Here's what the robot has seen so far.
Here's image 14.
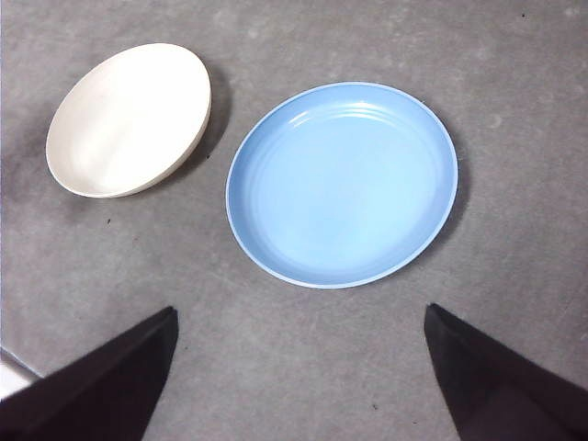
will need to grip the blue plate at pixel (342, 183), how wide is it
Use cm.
19.7 centimeters

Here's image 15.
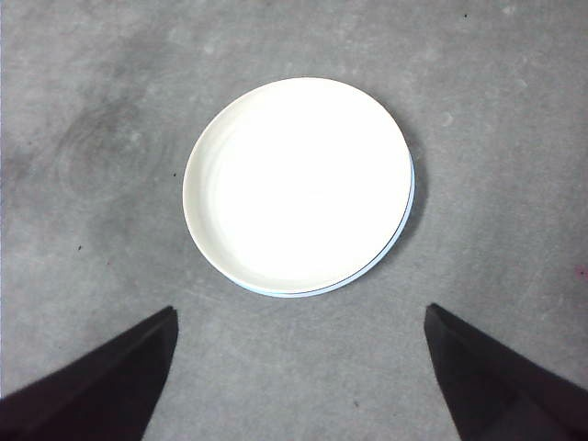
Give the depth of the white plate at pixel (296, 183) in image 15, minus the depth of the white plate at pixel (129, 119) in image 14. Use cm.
-8.8 centimeters

